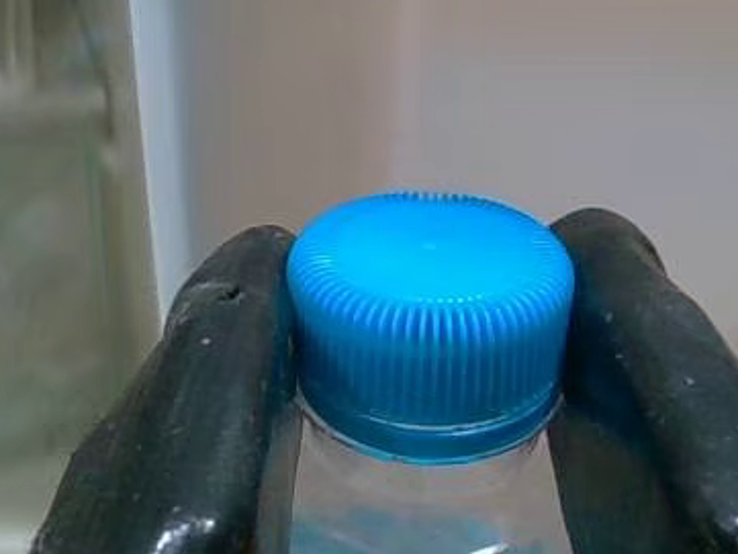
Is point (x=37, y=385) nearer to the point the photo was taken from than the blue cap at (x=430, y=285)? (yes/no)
No
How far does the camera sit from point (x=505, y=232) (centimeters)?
Approximately 8.8 centimeters
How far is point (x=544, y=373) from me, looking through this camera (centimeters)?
Approximately 8.1 centimeters
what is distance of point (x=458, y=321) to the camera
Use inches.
Approximately 3.0 inches
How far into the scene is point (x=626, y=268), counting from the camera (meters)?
Approximately 0.081 meters
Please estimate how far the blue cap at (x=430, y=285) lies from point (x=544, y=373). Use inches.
Approximately 0.6 inches
